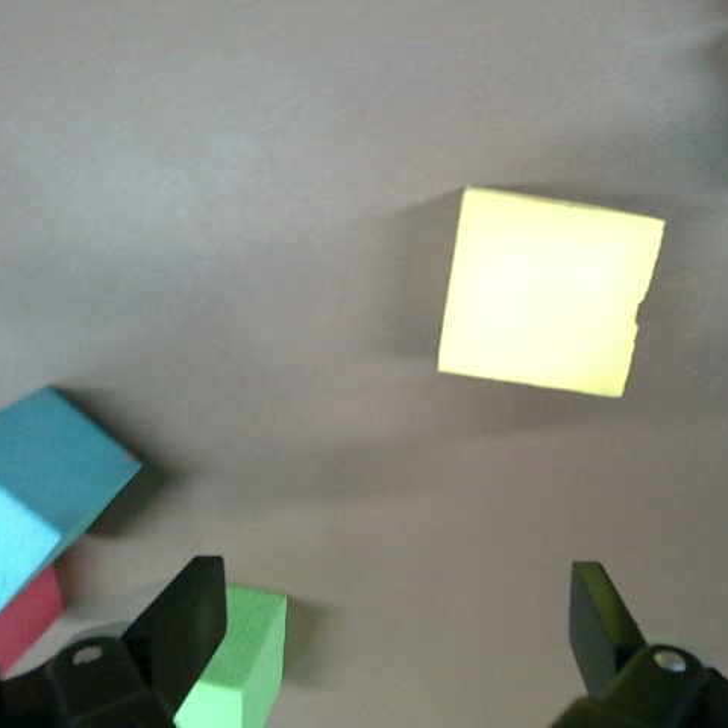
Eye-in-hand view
Nudging the yellow block near <549, 273> so it sits further from the image's vertical centre line means moving it which way, right or left?
Answer:
Right.
If you stood in front of the camera facing into its lens, which hand would be on the side of the green block near <237, 689>: left or right?
Answer:
Right.
If the items were listed from top to bottom as they appear in the image, would the light blue block near <34, 470> come before the green block near <237, 689>?
Answer:
Yes.
If the camera were focused on the red block near <0, 637>, would switching to the yellow block near <549, 273> mean focusing nearer?
Answer:
Yes.
To bring the green block near <237, 689> within the gripper's grasp, should the gripper travel toward the camera image's left side?
Answer:
Yes.
Moving straight from the camera at a steady speed, which of the yellow block near <549, 273> or the red block near <0, 637> would be reached sooner?
Answer:
The yellow block.
